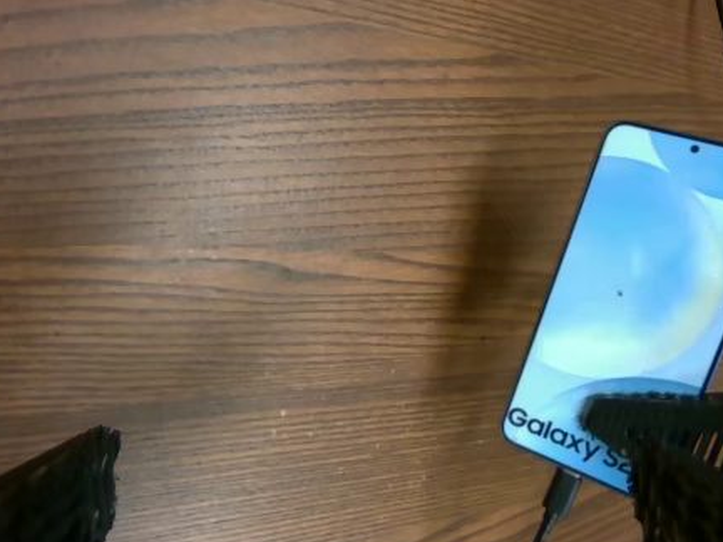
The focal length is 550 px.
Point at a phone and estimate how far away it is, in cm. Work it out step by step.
Location: (687, 194)
Edge pixels: (571, 469), (706, 141)
Apparent size = sqrt((706 - 571)^2 + (469 - 141)^2) = 355 px
Actual size ≈ 15.5 cm
Distance from the camera = focal length * actual size / apparent size = 550 * 15.5 / 355 = 24.0 cm
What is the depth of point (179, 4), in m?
0.246
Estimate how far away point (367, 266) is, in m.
0.296
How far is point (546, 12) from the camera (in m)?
0.335
